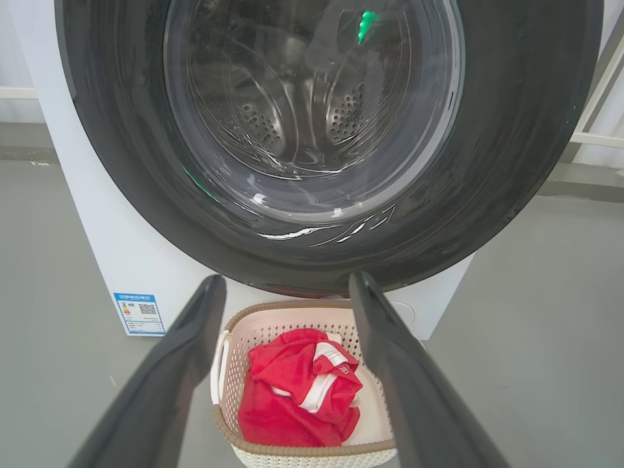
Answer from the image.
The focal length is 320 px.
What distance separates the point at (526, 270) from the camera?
Around 99.7 cm.
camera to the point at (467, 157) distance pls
It's 39.8 cm away.
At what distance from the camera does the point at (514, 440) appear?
It's about 54.8 cm away.
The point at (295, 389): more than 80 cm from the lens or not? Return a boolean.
false
